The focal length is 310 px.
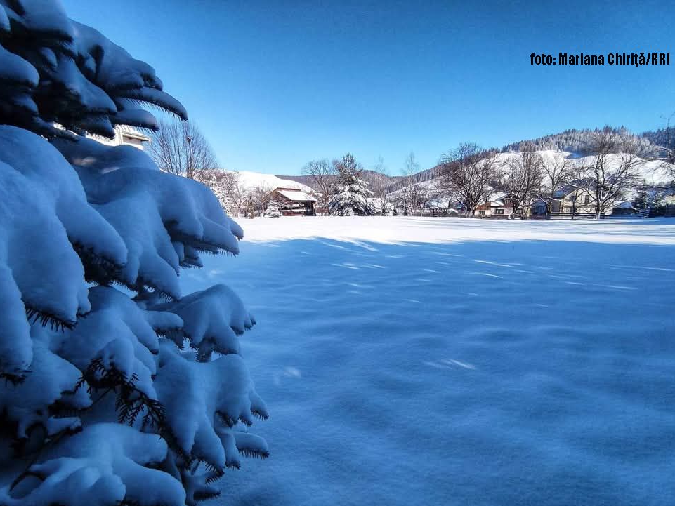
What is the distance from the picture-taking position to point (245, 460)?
1.64m

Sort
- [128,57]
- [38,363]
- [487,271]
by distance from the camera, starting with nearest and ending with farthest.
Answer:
[38,363] < [128,57] < [487,271]

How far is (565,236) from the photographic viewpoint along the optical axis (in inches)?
465

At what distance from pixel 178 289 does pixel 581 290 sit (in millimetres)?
5346

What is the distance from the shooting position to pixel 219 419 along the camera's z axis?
4.07ft

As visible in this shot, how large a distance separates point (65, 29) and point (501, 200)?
75284 millimetres

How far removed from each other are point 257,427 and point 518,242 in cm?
1037

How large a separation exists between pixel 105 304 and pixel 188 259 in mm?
588

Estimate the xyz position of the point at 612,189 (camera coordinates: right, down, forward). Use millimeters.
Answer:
(32480, -7571, 36398)

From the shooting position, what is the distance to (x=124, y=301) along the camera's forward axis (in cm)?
104

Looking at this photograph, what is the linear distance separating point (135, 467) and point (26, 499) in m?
0.20

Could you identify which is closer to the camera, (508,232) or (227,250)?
(227,250)

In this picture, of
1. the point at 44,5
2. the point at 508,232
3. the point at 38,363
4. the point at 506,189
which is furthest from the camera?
the point at 506,189

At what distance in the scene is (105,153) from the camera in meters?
1.46

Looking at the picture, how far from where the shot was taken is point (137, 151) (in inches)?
59.2

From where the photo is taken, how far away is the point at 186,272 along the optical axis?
249 inches

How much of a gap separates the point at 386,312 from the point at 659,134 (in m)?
38.4

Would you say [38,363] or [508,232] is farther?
[508,232]

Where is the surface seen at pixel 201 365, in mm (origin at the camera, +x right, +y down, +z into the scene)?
(-534, 442, 1208)

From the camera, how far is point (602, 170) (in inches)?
1355

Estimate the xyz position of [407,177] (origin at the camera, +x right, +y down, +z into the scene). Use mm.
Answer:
(11743, -12722, 51487)

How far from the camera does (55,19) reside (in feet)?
3.60

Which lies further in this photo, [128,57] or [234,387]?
[128,57]
